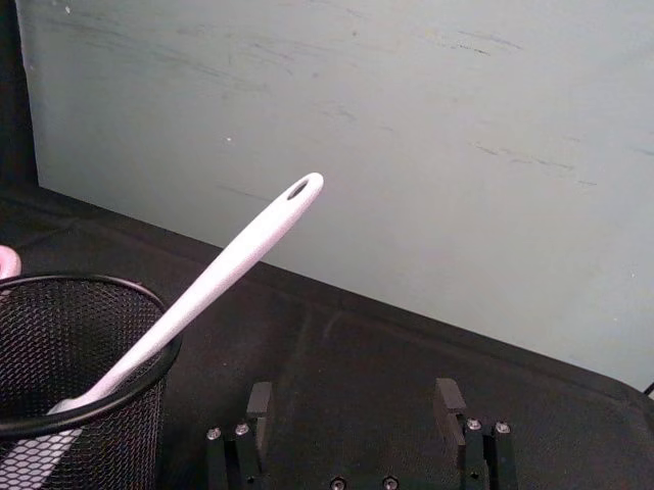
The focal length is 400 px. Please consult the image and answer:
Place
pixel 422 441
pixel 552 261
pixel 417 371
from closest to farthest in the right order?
pixel 422 441 < pixel 417 371 < pixel 552 261

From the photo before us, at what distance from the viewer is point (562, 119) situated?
595mm

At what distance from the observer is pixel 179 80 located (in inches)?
27.49

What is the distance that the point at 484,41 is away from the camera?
1.889ft

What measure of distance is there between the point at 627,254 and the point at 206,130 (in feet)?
2.448

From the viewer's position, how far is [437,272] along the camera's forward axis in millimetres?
734

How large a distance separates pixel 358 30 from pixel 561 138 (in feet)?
1.146

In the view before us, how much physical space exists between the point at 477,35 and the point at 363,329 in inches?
18.43

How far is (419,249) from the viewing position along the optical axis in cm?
72.4

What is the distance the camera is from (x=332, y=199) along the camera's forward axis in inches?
28.40

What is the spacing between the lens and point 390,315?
15.64 inches

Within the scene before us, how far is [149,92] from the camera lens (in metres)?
0.720

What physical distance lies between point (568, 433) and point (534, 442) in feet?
0.128

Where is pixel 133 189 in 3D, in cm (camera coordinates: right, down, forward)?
(-39.0, -11.4, 80.9)

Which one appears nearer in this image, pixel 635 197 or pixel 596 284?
pixel 635 197

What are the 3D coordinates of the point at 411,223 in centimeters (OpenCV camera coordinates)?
(14.9, -4.0, 70.7)

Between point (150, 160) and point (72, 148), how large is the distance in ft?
0.595

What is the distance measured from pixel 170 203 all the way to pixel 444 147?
0.530m

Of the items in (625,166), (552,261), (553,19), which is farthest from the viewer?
(552,261)

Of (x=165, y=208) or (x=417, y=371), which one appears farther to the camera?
(x=165, y=208)

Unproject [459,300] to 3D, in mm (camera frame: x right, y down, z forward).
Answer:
(247, 103, 748)

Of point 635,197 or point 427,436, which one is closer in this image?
point 427,436

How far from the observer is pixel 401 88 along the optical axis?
625 millimetres
